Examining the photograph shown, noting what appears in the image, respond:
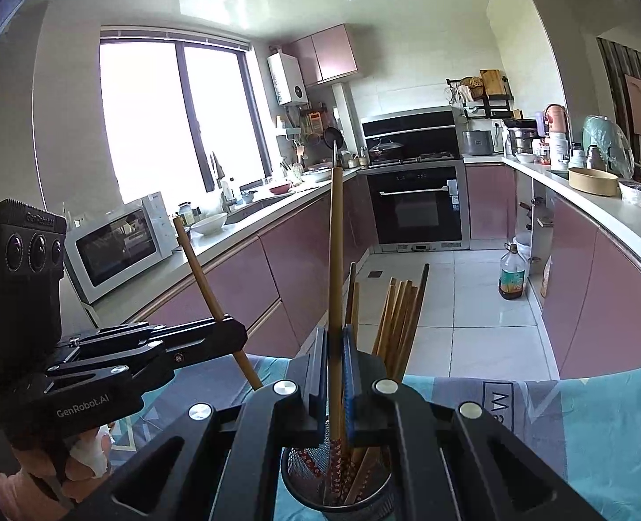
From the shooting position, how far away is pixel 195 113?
1.534 meters

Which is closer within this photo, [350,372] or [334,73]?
[350,372]

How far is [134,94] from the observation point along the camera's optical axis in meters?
1.087

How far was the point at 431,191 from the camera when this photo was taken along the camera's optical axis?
2.006 m

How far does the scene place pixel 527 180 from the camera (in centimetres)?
122.9

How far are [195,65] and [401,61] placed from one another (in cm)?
185.3

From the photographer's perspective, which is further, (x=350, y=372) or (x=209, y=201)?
(x=209, y=201)

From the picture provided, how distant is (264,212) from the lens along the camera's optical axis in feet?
4.137

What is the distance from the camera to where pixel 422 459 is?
4.5cm

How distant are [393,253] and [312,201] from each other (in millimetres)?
1110

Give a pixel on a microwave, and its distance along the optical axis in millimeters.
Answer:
(118, 245), 727 millimeters

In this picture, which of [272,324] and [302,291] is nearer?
[272,324]

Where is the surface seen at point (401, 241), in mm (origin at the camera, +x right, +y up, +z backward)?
(712, 171, -2329)

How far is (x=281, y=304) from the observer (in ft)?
4.109

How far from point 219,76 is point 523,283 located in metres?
2.634

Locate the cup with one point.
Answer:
(340,485)

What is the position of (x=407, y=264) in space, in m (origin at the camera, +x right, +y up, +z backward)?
(0.704, -0.031, -2.141)

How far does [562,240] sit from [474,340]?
2.259 ft

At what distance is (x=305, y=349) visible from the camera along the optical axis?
55.62 inches
